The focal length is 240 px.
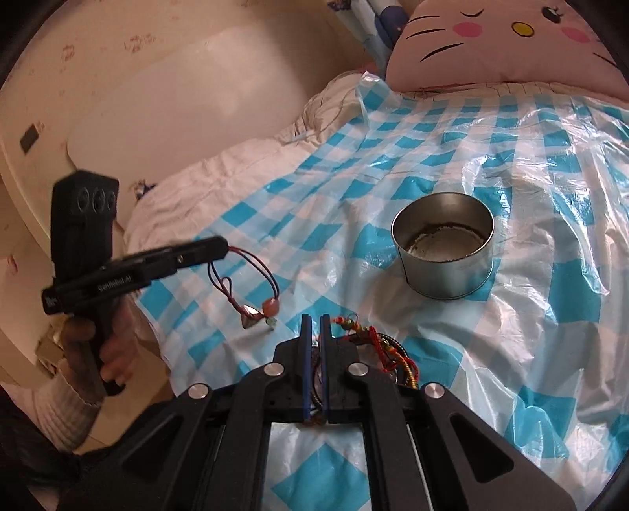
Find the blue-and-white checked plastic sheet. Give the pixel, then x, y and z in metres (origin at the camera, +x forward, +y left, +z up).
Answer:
[511, 354], at (0.123, -0.141, -0.066)

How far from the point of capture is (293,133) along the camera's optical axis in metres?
0.797

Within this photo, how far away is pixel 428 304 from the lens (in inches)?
7.69

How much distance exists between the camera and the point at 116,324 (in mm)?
160

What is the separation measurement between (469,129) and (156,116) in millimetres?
917

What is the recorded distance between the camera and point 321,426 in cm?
15.2

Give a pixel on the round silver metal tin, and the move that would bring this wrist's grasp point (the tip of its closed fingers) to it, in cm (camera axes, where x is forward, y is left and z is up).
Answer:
[444, 252], offset (9.5, -13.1, 4.8)

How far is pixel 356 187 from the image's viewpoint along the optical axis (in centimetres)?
40.0

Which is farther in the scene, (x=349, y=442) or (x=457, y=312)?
(x=457, y=312)

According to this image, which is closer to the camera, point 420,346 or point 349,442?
point 349,442

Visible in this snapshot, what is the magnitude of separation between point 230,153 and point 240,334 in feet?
1.830

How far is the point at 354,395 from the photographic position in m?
0.071

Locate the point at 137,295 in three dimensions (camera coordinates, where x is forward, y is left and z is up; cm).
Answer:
(36.5, 33.8, -5.9)

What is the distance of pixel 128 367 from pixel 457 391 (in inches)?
11.28

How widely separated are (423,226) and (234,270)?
27.9 cm

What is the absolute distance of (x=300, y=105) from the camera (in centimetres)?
87.2

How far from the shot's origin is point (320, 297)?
0.261 metres

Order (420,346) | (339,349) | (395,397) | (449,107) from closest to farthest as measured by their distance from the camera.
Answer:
1. (395,397)
2. (339,349)
3. (420,346)
4. (449,107)

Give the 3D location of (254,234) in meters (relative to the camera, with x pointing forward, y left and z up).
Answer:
(0.413, 0.108, 0.052)
